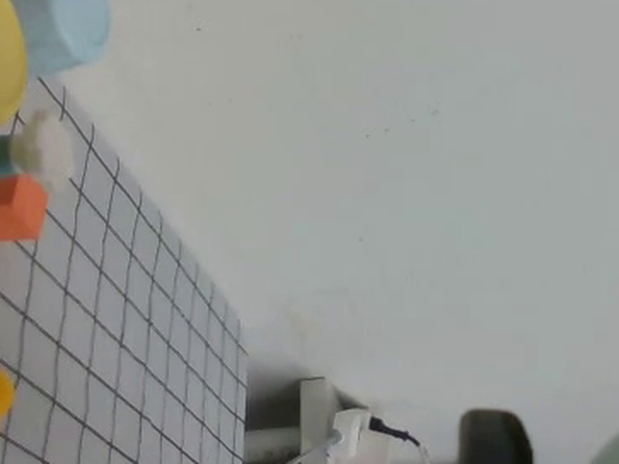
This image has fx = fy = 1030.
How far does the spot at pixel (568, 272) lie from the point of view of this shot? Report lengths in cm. 101.6 cm.
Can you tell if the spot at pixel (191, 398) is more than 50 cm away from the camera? Yes.
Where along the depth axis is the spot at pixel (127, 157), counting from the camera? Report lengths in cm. 88.8 cm.
